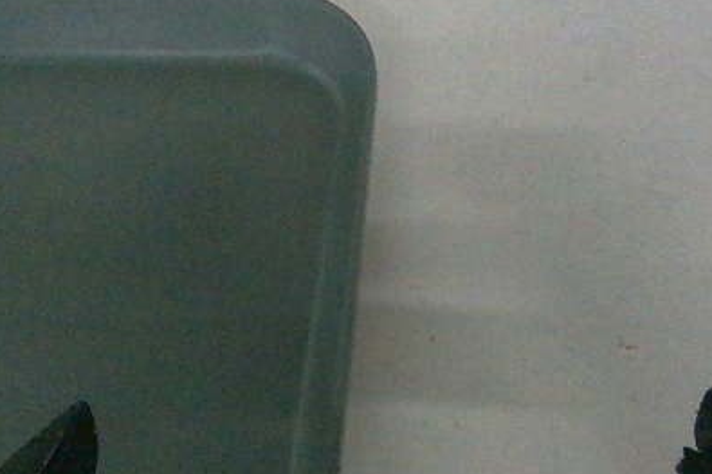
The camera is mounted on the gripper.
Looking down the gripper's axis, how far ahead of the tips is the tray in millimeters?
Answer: roughly 59 mm
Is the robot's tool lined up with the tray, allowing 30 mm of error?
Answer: no
